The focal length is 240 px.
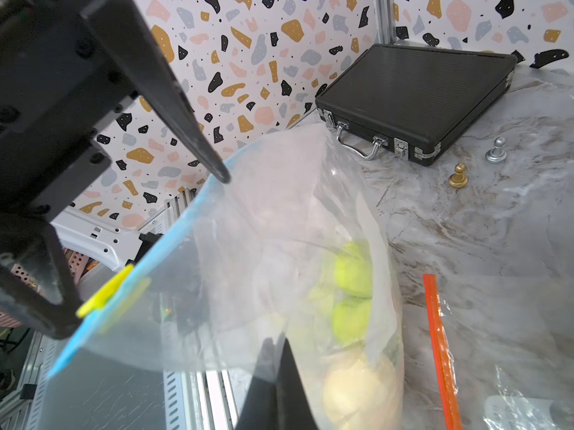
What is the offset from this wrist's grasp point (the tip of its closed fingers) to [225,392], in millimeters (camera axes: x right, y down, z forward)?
(-94, 211, 281)

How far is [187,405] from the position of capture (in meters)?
0.386

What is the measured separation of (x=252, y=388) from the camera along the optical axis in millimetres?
69

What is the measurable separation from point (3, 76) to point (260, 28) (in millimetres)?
624

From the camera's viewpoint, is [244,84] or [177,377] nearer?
[177,377]

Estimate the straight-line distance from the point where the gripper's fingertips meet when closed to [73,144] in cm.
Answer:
14.2

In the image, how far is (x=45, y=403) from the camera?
20.18 inches

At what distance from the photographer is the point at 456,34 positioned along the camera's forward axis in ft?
1.826

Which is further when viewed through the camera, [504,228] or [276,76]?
[276,76]

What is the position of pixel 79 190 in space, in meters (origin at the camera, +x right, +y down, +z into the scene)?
(-0.122, -0.014, 0.135)

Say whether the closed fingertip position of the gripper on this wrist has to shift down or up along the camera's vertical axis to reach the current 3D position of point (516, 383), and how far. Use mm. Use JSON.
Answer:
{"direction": "down", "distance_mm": 114}

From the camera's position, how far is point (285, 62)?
646 mm

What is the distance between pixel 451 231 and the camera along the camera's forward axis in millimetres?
365

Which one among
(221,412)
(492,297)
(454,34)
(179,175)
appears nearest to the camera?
(492,297)

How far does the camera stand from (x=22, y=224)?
110mm

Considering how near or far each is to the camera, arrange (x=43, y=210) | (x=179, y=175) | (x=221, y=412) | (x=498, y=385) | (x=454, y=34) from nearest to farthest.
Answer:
(x=43, y=210) < (x=498, y=385) < (x=221, y=412) < (x=454, y=34) < (x=179, y=175)

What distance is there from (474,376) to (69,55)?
0.416 metres

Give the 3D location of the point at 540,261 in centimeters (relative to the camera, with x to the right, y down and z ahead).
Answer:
(30.7, 5.3, 30.8)

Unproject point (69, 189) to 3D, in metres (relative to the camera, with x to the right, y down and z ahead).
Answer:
(-0.123, -0.013, 0.130)

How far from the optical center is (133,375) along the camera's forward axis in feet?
1.503

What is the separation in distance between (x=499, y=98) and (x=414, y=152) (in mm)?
182

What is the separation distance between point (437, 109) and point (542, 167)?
0.161m

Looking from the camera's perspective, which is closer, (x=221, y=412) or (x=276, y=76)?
(x=221, y=412)

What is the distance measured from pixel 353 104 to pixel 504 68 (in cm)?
23.5

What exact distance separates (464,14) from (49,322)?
2.509ft

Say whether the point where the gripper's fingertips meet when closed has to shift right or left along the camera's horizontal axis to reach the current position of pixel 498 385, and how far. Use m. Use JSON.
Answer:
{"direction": "right", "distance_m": 0.228}

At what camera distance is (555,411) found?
24.5cm
